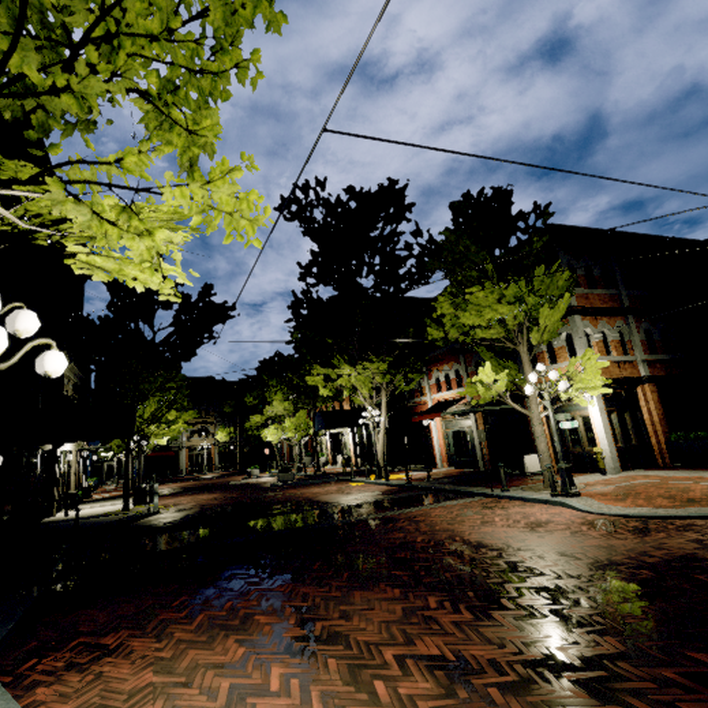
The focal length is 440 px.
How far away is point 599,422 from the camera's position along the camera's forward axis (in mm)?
16898

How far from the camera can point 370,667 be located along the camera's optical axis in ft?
15.3

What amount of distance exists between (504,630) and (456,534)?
4.90 metres

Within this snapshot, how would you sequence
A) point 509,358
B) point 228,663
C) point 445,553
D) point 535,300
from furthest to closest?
point 509,358 → point 535,300 → point 445,553 → point 228,663

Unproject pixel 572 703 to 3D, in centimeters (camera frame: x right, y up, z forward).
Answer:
(175, -281, 391)

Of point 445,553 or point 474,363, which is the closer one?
point 445,553

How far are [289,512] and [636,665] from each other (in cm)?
1230

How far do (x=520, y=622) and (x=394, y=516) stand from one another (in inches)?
297

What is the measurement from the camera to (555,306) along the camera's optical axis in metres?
14.8

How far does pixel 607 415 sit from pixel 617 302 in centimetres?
489

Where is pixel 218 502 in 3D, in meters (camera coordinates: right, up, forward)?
(-6.36, -6.84, 20.45)

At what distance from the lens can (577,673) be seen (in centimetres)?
435

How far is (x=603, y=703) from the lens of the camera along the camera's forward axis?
3893mm

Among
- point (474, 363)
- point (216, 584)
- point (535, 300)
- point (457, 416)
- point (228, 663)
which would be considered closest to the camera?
point (228, 663)

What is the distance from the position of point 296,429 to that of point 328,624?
27127mm

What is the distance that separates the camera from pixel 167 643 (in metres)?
5.54

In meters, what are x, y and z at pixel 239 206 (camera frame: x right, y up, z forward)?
(-0.46, 0.60, 1.69)

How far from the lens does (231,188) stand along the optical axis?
64.1 inches

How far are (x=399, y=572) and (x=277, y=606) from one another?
2.18m

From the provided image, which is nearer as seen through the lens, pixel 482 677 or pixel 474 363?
pixel 482 677

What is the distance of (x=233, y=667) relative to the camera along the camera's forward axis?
15.8 feet

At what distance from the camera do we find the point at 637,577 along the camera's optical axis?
21.8 feet

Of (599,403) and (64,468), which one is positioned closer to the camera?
(599,403)
